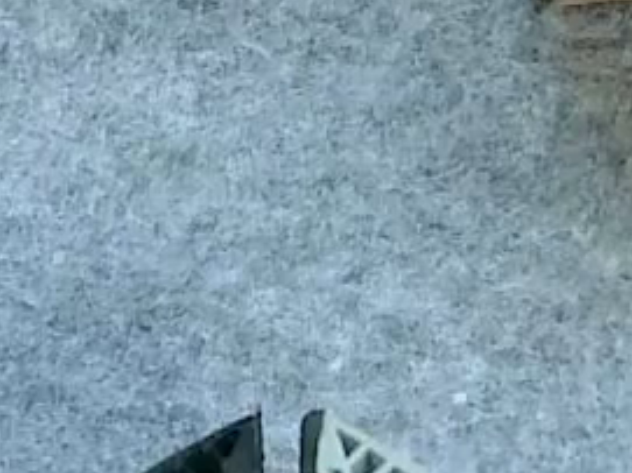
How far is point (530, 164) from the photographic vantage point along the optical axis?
163mm

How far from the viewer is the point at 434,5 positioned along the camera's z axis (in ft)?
0.560

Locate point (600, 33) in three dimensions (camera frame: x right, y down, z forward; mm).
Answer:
(45, -32, 169)

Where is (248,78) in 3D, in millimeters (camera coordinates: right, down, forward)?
(-11, -25, 170)

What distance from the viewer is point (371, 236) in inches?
6.39

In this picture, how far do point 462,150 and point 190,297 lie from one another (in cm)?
4.8

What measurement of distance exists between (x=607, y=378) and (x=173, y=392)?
0.217 feet

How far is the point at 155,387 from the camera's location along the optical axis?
0.160m

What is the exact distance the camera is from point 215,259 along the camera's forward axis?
0.534 ft

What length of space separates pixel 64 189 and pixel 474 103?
66mm

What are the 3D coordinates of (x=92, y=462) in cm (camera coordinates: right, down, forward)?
(-3.4, 3.5, 16.0)

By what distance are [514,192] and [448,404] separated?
34 millimetres

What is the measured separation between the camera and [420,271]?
161mm

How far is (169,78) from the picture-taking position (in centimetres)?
17.0

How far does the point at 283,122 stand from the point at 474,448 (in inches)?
2.32

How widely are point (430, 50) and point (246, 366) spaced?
0.058 m

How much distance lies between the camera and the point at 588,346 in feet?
0.524

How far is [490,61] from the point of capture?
0.168 metres
